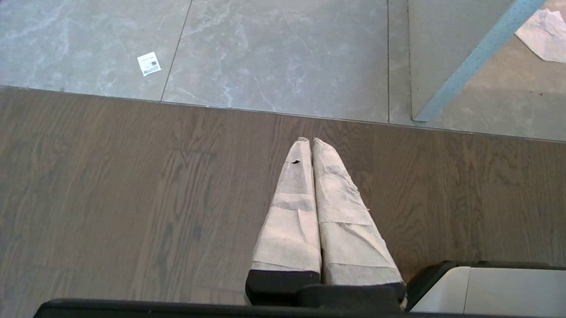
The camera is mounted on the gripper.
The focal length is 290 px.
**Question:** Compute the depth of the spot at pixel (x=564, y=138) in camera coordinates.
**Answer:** 74.6 cm

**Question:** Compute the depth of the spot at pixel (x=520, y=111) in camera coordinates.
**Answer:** 77.4 cm

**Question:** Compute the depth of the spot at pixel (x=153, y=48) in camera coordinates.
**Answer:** 85.8 cm

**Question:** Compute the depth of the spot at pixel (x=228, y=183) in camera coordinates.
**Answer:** 71.6 cm

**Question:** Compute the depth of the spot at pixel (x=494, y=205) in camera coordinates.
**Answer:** 69.2 cm

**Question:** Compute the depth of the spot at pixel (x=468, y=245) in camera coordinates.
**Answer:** 66.2 cm

